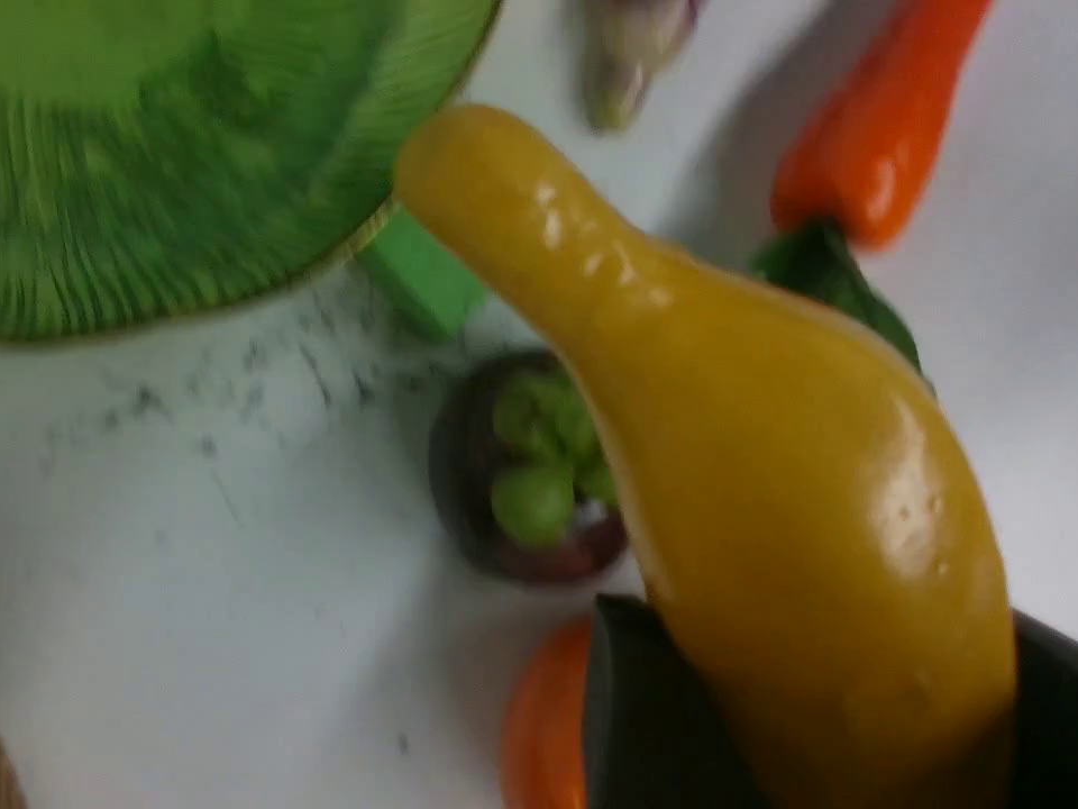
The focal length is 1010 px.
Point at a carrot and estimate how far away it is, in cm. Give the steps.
Position in the image: (855, 170)
Opposite edges: (831, 95), (942, 135)
Size in the image = √((942 − 831)² + (135 − 95)²) = 118 px
True size ≈ 3.4 cm
Distance from the camera = focal length × true size / size in the image = 1010 × 3.4 / 118 = 29.1 cm
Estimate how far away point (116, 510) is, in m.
0.301
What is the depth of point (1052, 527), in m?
0.331
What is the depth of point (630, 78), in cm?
30.7
